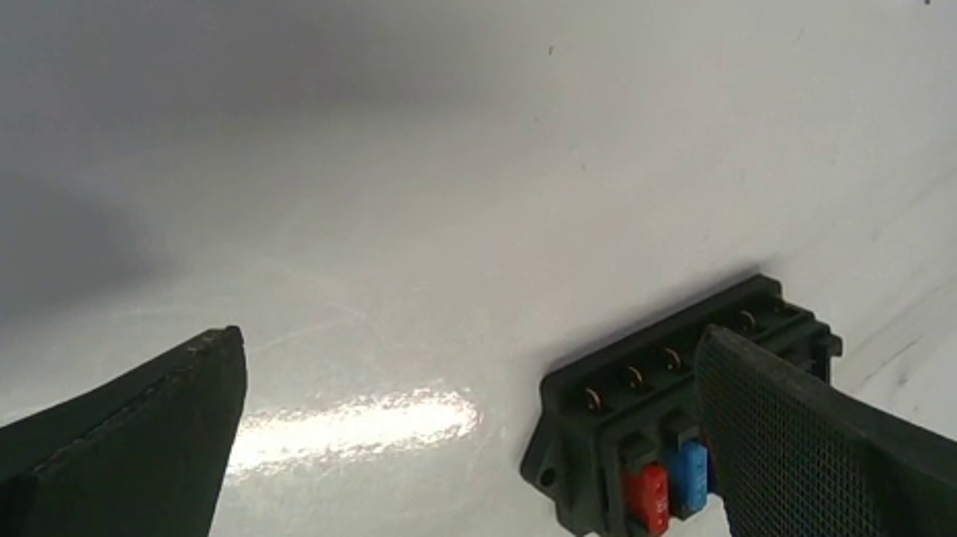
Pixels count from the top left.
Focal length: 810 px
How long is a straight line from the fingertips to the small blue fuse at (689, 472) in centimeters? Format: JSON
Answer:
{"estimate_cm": 9.8}
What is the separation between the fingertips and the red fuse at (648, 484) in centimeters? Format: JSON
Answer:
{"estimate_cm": 8.7}
